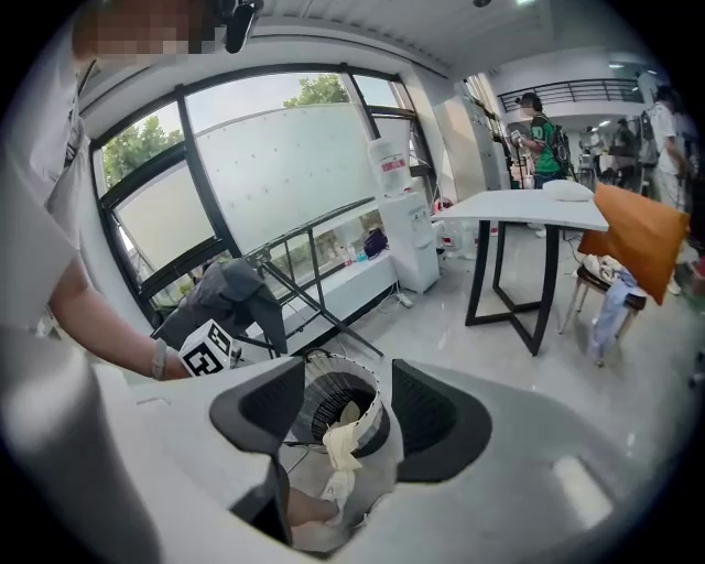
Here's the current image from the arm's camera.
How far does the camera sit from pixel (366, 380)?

62.4 centimetres

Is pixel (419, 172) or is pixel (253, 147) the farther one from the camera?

Pixel (419, 172)

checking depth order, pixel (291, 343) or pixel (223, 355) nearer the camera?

Pixel (223, 355)

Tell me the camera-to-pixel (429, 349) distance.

92.8 centimetres

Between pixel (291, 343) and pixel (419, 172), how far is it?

248.9 centimetres

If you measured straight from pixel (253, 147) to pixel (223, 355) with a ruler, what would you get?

156.0 centimetres

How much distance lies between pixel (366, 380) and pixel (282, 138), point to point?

181.9 centimetres

